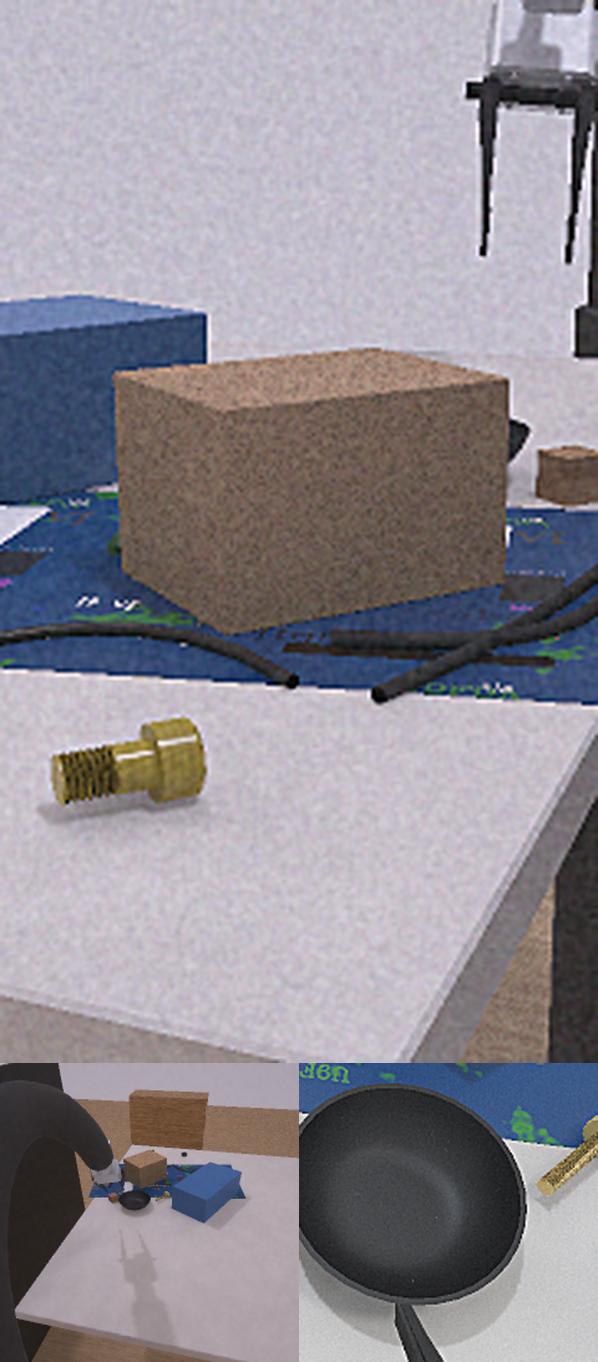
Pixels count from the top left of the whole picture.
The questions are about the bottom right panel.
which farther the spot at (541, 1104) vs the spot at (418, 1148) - the spot at (541, 1104)
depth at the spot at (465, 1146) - 31.2 cm
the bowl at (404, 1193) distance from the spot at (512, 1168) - 5.4 cm
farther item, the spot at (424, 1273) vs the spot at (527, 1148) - the spot at (527, 1148)
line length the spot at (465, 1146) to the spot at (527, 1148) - 4.9 cm
